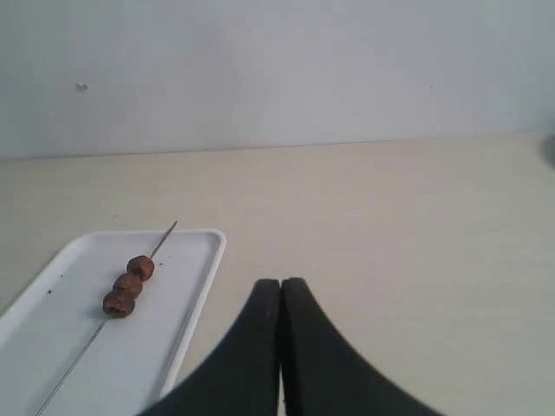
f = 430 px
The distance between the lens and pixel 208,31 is 593 mm.
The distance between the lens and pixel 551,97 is 590 mm.
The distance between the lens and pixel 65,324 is 393 mm.
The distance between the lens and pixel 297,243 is 458 mm.
